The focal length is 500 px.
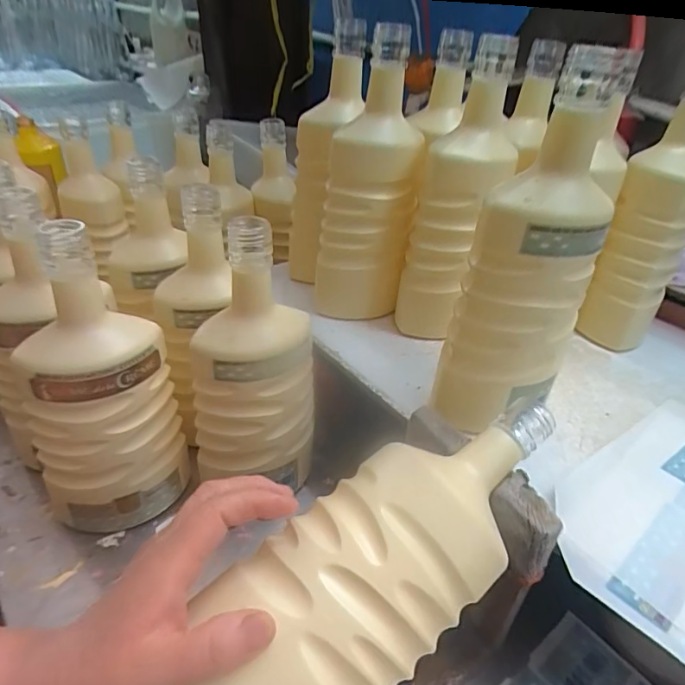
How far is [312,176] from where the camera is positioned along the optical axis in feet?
1.593

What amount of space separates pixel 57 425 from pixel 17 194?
0.169m

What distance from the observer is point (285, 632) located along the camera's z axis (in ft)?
0.808

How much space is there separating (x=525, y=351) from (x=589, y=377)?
6.31 inches

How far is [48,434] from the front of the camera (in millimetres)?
368

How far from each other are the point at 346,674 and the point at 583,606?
0.232 m

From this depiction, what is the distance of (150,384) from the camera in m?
0.382

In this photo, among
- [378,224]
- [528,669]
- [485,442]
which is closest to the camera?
[485,442]

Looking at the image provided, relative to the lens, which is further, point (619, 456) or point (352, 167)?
point (352, 167)

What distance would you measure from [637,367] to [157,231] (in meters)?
0.467

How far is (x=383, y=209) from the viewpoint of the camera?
1.447 feet

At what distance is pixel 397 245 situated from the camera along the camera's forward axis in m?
0.468

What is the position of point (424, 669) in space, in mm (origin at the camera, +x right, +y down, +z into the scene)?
(55, 218, 335)

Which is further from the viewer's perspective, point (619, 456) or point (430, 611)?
point (619, 456)

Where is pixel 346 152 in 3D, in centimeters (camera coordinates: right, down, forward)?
(0.4, -16.1, 42.6)

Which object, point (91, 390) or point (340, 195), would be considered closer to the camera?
point (91, 390)

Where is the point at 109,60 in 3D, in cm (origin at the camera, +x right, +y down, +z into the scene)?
(-46.5, -56.4, 100.6)

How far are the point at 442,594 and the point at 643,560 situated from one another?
0.427 ft

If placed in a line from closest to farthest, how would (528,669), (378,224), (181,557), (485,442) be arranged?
(181,557), (485,442), (528,669), (378,224)

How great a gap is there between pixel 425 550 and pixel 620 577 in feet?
0.395

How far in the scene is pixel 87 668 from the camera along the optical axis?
0.743 ft

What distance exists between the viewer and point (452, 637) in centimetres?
34.8

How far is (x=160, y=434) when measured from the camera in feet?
1.365
